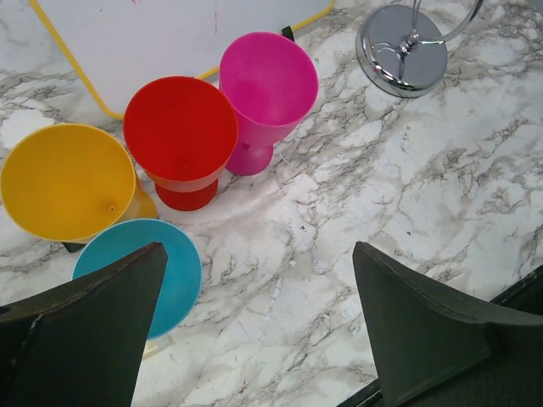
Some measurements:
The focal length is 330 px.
**Question:** How far is the magenta cup at (267, 85) from the yellow cup at (64, 182)?
**Answer:** 204 mm

**Question:** Is the yellow cup at (64, 182) or the red cup at (180, 136) the nearer one?
**Answer:** The yellow cup

**Question:** Depth of the magenta cup at (267, 85) from the viewer?
**Answer:** 333 mm

**Question:** Compare the depth of the spot at pixel (347, 342) and the spot at pixel (402, 45). Which is farther?
**Answer:** The spot at pixel (402, 45)

**Question:** Which is closer: the spot at pixel (377, 114), the spot at pixel (87, 35)?
**Answer:** The spot at pixel (87, 35)

**Question:** Depth of the spot at pixel (445, 291) from the viewer?
**Answer:** 89 mm

